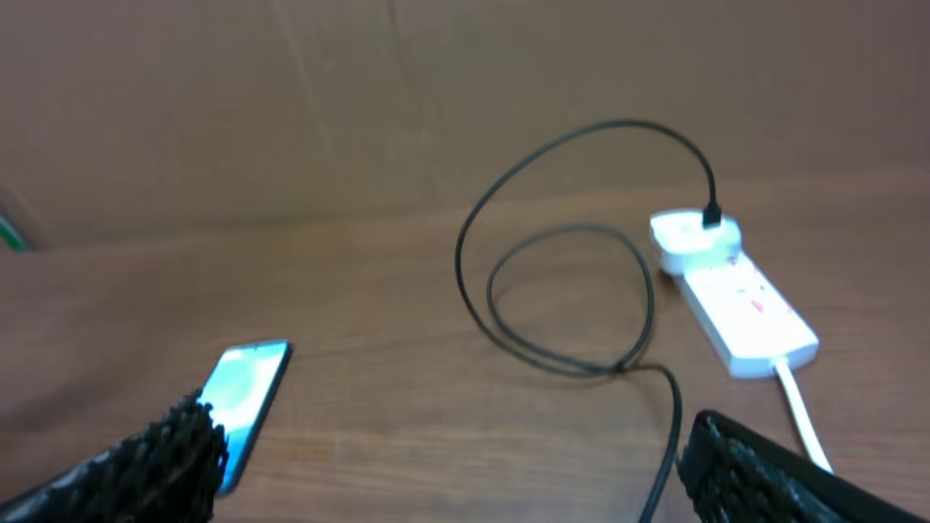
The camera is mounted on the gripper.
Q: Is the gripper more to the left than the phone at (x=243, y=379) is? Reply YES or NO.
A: NO
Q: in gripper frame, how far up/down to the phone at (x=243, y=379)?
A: down 21.5 cm
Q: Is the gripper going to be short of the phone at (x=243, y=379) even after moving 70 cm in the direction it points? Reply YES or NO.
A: NO
